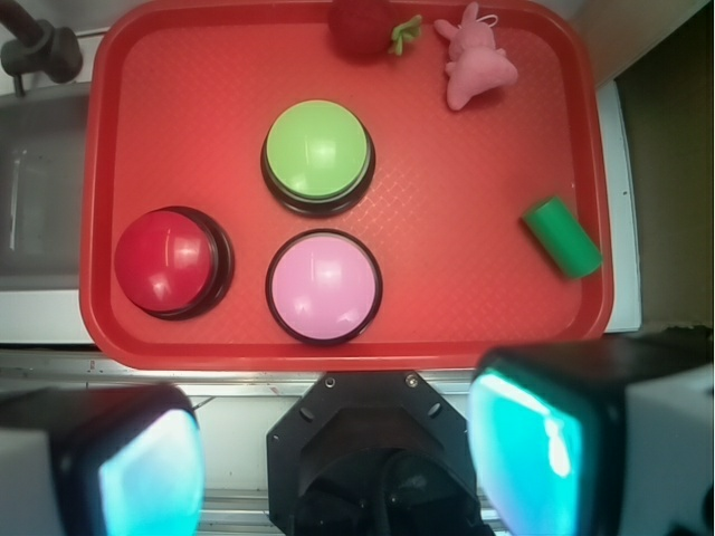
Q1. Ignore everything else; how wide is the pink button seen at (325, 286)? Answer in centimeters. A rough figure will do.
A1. About 8 cm.

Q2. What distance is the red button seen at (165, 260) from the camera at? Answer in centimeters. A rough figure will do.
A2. About 25 cm.

